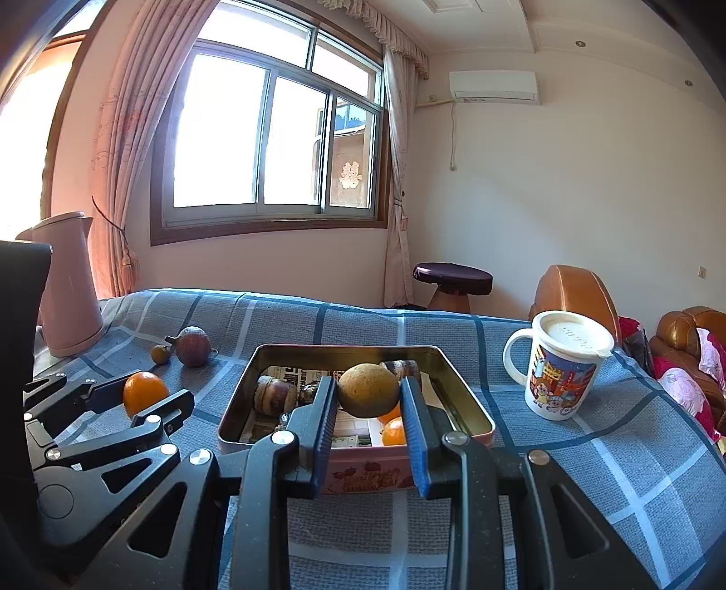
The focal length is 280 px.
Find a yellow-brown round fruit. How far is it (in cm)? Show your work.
Pixel: (369, 392)
Endpoints: (338, 390), (399, 390)
Apparent size = 399 - 338 = 61 px
Physical size ≈ 2.6 cm
Depth = focal length × physical size / apparent size = 280 × 2.6 / 61 = 11.9 cm
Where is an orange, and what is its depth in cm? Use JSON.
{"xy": [144, 388], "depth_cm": 12.3}
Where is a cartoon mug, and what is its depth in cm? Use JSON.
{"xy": [571, 345], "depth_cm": 22.1}
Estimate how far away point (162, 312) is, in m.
0.364
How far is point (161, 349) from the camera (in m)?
0.295
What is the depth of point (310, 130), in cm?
153.2
